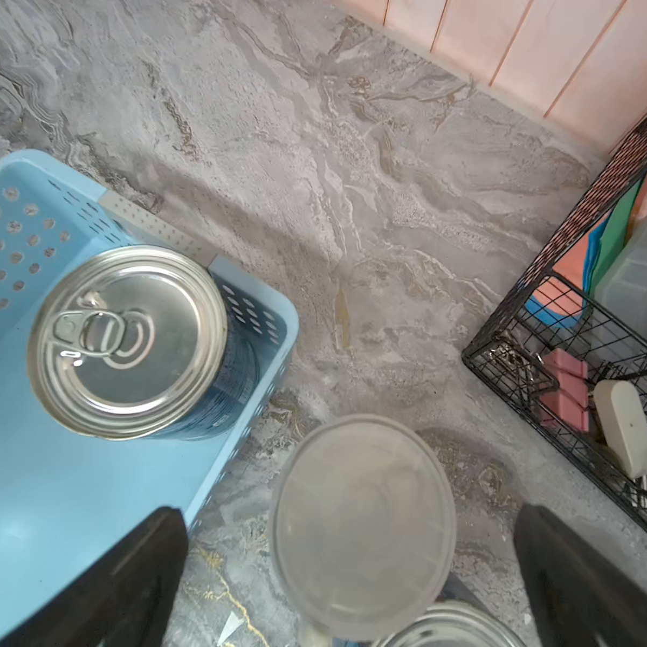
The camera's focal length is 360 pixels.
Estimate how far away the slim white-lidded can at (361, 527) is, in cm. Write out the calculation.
Actual size ≈ 6.5 cm
Edges: (274, 562), (452, 492)
Size in pixels = √((452 - 274)² + (562 - 492)²) = 191 px
Depth = focal length · actual size / size in pixels = 360 · 6.5 / 191 = 12.3 cm
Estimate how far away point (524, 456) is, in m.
0.279
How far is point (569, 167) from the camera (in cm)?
36.9
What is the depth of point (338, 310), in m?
0.302
